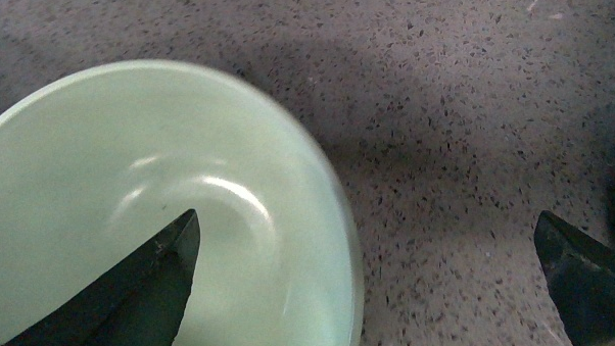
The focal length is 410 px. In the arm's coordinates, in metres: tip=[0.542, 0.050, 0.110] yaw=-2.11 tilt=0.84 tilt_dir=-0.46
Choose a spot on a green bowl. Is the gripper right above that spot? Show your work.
Green bowl: pixel (119, 147)
Spot straight below the gripper: (357, 222)
Offset right in the image: about -0.089 m
Offset up in the image: about 0.030 m
Image right, in the arm's axes = (cos(yaw), sin(yaw)) = (cos(-2.11), sin(-2.11)) = (-0.513, -0.858)
Image up, in the arm's axes = (-sin(yaw), cos(yaw)) = (0.858, -0.513)
Move = offset right * image right + offset up * image up = -0.089 * (-0.513, -0.858) + 0.030 * (0.858, -0.513) = (0.071, 0.061) m
Target = tip + move = (0.542, 0.050) + (0.071, 0.061) = (0.613, 0.111) m
Length of the move = sqrt(0.071^2 + 0.061^2) = 0.094 m
Lined up (within 0.02 m)? 0.094 >= 0.02, so no
